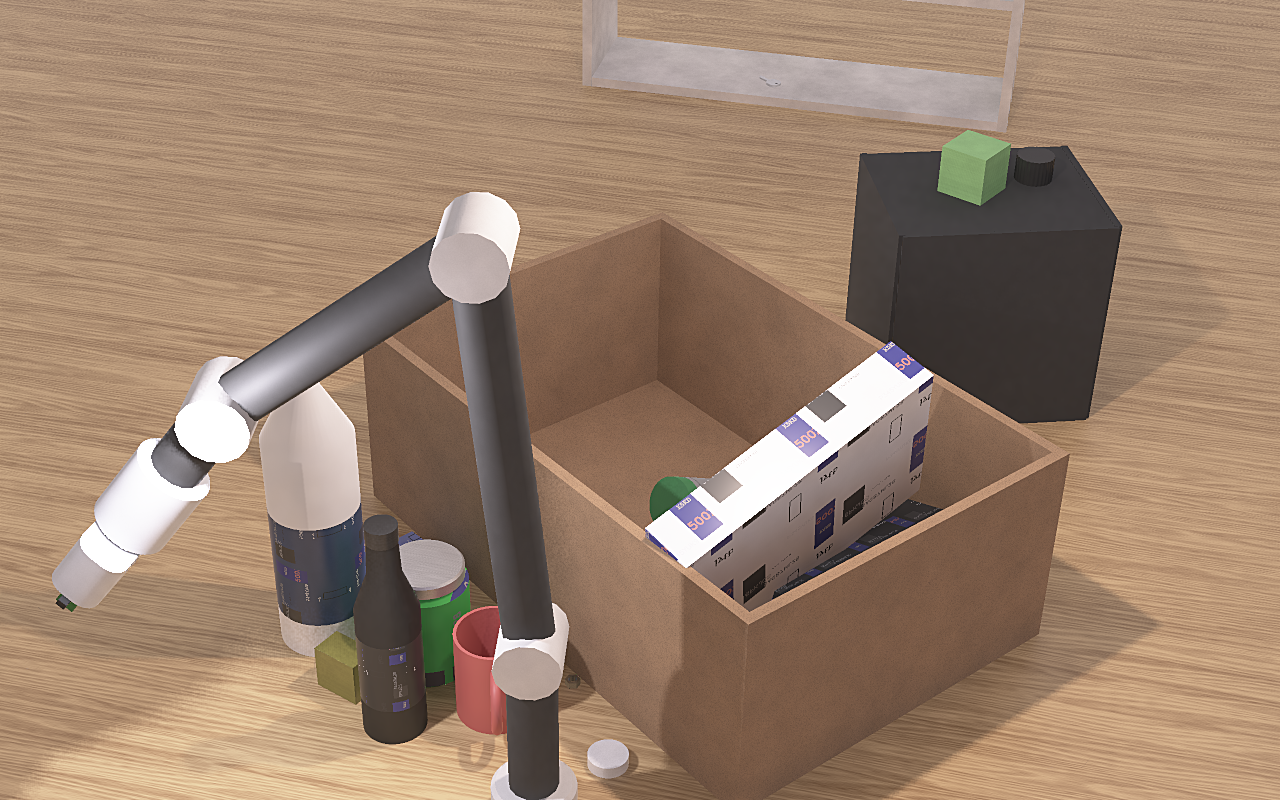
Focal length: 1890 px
depth of the block at (338, 666) (m):
1.77
depth of the box at (807, 483) (m):
1.67
depth of the cap at (1034, 166) (m):
2.13
depth of point (607, 220) (m):
2.59
depth of point (1025, 222) (m):
2.07
depth of point (750, 730) (m):
1.62
